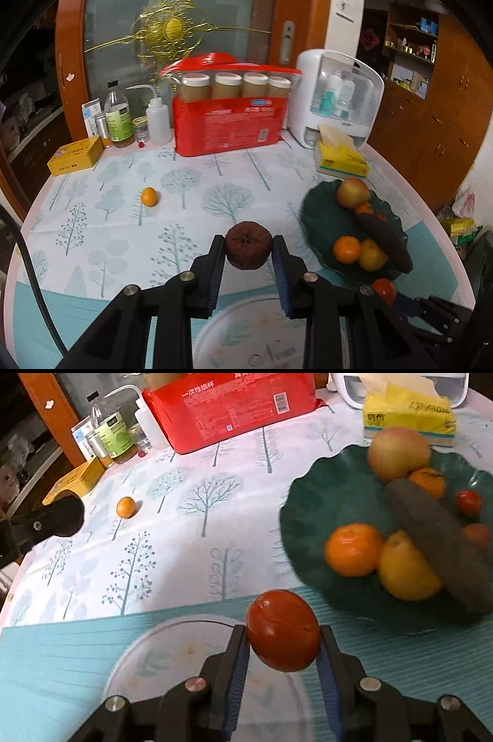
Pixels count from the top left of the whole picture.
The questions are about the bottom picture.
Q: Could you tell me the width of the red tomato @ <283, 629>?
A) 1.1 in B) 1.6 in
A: A) 1.1 in
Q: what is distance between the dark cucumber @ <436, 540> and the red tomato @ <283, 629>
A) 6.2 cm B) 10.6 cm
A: B) 10.6 cm
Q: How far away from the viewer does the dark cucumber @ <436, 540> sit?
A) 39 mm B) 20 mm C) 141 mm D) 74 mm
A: C) 141 mm
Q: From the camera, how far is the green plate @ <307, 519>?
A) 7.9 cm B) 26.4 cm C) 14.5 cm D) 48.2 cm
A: B) 26.4 cm
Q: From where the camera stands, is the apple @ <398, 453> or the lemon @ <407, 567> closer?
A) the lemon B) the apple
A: A) the lemon
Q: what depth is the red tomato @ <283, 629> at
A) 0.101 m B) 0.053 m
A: A) 0.101 m
